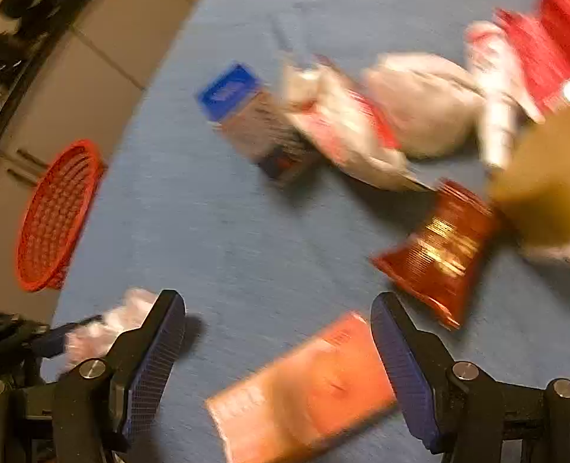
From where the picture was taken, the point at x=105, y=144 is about 941 mm away.
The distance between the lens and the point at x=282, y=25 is 311 mm.
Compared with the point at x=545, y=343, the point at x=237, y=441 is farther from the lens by 25 mm.
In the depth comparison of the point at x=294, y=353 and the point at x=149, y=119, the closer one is the point at x=294, y=353.
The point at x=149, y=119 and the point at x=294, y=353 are 293 mm apart.
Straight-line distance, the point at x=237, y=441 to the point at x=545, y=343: 163 mm.
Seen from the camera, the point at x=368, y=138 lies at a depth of 154 mm.
